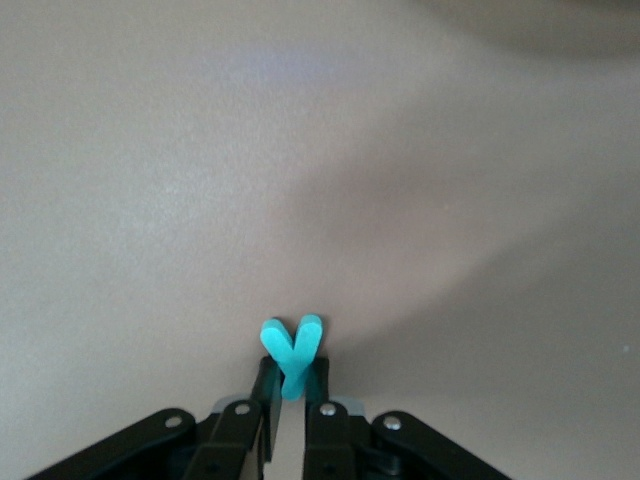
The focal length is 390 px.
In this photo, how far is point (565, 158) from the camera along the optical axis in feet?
0.441

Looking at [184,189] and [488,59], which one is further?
[184,189]

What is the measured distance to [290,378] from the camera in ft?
0.500

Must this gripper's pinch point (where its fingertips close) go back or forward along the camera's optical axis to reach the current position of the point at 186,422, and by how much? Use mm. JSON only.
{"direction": "back", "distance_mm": 53}

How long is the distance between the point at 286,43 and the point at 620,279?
148 millimetres

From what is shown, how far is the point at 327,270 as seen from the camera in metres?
0.151

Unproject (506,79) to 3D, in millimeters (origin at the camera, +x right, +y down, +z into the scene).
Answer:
(63, -56, 132)

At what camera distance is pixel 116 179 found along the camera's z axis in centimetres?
15.4

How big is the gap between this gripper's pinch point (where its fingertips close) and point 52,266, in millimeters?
116

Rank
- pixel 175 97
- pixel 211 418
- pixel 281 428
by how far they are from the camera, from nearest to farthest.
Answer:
pixel 211 418
pixel 175 97
pixel 281 428

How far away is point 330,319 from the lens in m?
0.154

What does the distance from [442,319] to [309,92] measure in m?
0.099

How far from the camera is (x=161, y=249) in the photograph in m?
0.157

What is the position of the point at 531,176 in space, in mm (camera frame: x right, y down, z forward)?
(74, -23, 137)

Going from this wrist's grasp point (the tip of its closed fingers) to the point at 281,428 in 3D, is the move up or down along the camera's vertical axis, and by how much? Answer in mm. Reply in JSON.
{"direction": "down", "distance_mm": 21}

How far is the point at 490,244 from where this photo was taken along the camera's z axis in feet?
0.467

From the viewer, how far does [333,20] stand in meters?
0.135

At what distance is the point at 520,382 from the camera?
0.151 metres

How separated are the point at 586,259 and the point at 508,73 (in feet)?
0.237

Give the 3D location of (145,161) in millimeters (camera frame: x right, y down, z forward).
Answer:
(-70, -32, 152)

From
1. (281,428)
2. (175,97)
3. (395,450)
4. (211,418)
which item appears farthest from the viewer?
(281,428)

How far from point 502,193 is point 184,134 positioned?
121mm

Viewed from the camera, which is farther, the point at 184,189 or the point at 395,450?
the point at 184,189

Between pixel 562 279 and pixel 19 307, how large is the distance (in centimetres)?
22.5

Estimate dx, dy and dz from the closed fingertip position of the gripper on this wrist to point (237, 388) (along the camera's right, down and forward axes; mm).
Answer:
(-26, 3, 1)

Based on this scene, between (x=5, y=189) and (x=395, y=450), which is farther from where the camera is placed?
(x=5, y=189)

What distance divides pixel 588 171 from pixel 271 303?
0.126 meters
